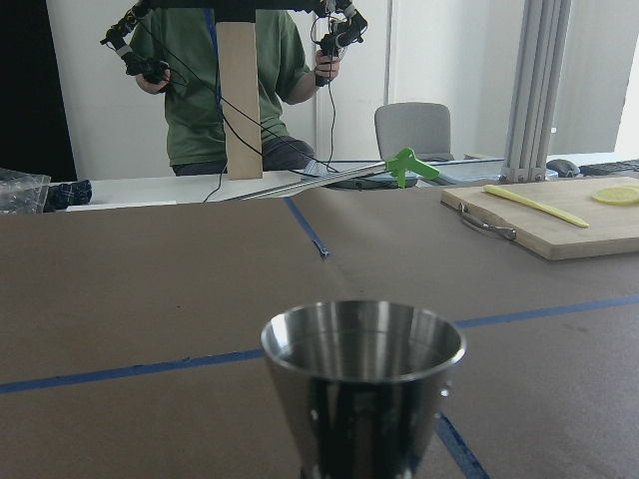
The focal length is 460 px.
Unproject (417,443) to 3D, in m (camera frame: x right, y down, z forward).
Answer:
(0.035, 0.071, 0.165)

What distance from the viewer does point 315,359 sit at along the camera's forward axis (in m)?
0.204

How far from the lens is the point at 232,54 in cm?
117.1

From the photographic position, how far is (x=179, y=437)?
9.62 inches

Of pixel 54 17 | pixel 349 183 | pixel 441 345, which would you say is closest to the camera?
pixel 441 345

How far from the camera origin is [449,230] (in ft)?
1.811

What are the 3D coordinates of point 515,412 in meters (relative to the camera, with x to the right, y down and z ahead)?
(0.109, 0.095, 0.259)

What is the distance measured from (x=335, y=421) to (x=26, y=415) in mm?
202

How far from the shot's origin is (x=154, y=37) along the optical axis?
4.588 ft

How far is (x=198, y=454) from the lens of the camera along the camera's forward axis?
9.19 inches

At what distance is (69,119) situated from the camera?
2.230 m

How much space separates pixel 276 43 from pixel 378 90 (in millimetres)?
1172

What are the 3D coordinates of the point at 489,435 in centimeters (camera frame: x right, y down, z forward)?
(8.9, 10.2, 24.3)

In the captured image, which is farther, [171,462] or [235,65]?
[235,65]

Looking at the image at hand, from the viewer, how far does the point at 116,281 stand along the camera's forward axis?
42.5 centimetres

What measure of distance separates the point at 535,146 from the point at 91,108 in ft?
7.041

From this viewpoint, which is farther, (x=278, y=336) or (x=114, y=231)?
(x=114, y=231)

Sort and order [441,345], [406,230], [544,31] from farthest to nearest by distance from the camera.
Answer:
[544,31] > [406,230] > [441,345]

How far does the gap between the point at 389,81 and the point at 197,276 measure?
241.5cm

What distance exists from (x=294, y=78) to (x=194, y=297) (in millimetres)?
1374

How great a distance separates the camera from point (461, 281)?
0.419 metres

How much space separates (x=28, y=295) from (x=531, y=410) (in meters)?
0.397
